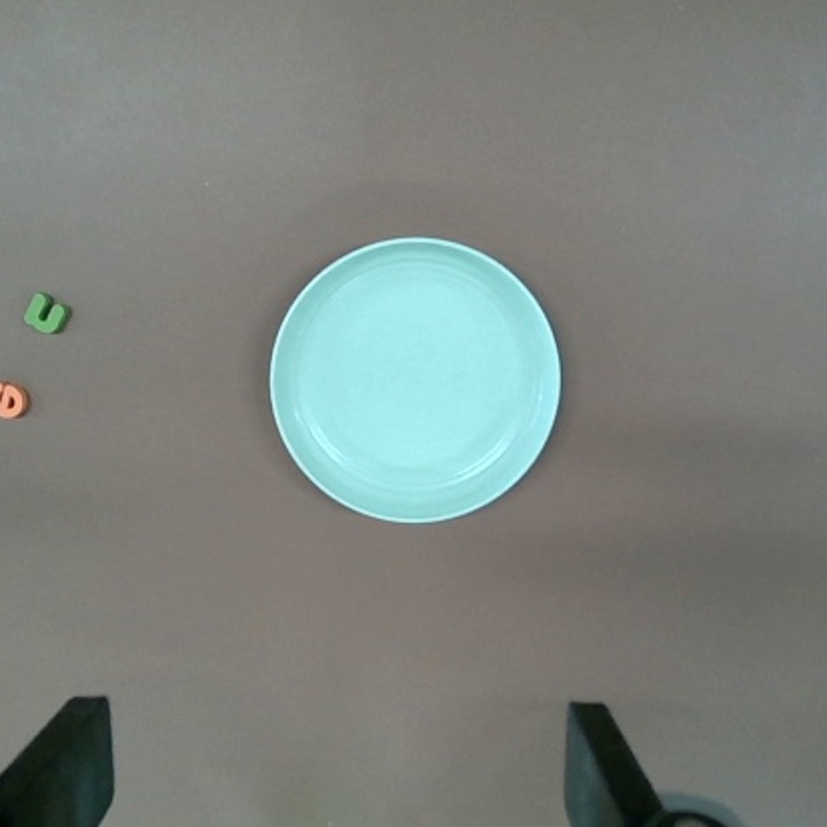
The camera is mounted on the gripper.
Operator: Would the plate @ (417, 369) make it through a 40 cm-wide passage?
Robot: yep
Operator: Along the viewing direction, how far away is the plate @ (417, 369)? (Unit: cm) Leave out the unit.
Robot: 54.9
